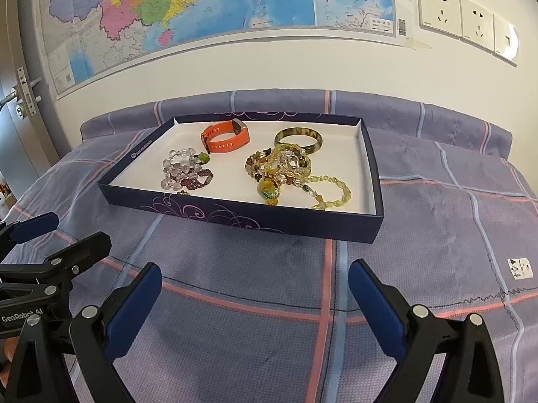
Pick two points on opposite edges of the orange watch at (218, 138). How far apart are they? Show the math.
Real size ≈ 6.1 cm
Edge pixels: (202, 143), (248, 130)
Apparent size = √((248 - 202)² + (143 - 130)²) = 48 px
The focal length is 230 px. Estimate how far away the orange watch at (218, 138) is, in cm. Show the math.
Depth = focal length × real size / apparent size = 230 × 6.1 / 48 = 29.2 cm
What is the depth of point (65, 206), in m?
0.255
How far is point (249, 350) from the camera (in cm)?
11.8
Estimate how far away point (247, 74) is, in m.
0.361
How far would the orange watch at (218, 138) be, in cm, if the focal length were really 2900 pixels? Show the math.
Depth = focal length × real size / apparent size = 2900 × 6.1 / 48 = 368.5 cm
